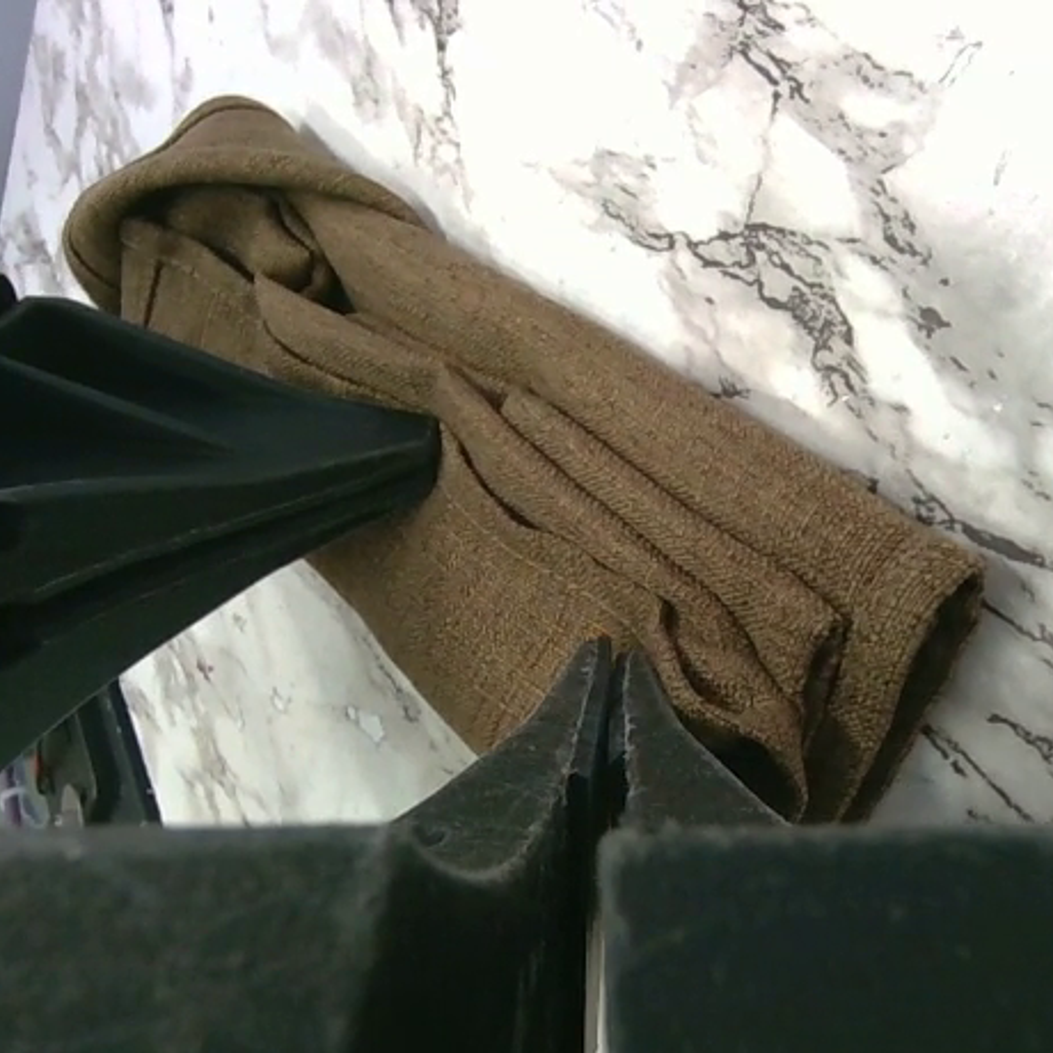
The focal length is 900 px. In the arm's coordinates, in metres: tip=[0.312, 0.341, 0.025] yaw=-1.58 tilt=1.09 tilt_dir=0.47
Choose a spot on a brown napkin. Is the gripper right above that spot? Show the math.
Brown napkin: at (610, 502)
Going straight down, the gripper lands at: (672, 667)
Error right in the image ≈ -0.004 m
Error up in the image ≈ 0.029 m
Image right, in the arm's axes = (cos(yaw), sin(yaw)) = (cos(-1.58), sin(-1.58)) = (-0.009, -1.000)
Image up, in the arm's axes = (-sin(yaw), cos(yaw)) = (1.000, -0.009)
Move = error right * image right + error up * image up = -0.004 * (-0.009, -1.000) + 0.029 * (1.000, -0.009) = (0.029, 0.004) m
New position = tip + move = (0.312, 0.341) + (0.029, 0.004) = (0.341, 0.345) m
Length of the move = sqrt(0.029^2 + 0.004^2) = 0.029 m
Lined up (within 0.02 m)? 0.029 >= 0.02, so no
